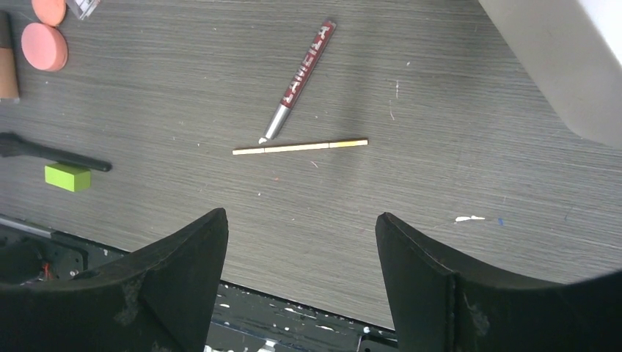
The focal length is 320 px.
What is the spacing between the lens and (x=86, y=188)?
1.451 ft

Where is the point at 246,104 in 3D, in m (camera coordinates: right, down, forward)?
(-0.067, -0.084, 0.353)

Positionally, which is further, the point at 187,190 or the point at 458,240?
the point at 187,190

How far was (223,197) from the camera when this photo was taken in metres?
0.387

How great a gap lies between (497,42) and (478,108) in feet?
0.189

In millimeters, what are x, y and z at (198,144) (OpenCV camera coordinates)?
(-131, -42, 380)

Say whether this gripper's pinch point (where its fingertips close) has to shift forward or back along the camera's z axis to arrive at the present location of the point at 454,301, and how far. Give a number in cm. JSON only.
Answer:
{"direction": "back", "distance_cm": 7.7}

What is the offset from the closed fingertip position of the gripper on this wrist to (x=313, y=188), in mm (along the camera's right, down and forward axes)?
(10, -9, 205)

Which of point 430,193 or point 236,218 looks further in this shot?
point 236,218

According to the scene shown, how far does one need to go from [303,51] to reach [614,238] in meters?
0.343

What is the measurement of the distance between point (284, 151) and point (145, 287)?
11.25 inches

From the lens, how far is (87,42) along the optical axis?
0.389 meters

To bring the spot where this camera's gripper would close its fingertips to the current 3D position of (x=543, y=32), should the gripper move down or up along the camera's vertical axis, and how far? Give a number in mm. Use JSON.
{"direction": "up", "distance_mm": 74}

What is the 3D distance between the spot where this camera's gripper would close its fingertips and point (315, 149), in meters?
0.202

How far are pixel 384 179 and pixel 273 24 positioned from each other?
0.198 m

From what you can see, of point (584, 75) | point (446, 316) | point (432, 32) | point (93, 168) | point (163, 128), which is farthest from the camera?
point (93, 168)

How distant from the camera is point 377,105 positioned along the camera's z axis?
31.7cm

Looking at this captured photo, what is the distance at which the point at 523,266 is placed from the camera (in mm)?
314

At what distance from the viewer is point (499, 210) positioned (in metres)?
0.309

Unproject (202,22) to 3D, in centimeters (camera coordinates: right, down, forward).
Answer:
(-11.5, -17.3, 34.6)

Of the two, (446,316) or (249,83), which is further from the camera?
(249,83)

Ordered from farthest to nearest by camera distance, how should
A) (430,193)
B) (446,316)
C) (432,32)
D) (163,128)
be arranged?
(163,128)
(430,193)
(432,32)
(446,316)

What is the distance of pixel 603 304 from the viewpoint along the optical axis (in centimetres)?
4.0

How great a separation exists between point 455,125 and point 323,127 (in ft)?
0.424

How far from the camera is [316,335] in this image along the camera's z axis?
1.294 feet

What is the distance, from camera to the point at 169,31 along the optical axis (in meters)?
0.358

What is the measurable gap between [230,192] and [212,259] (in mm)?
264
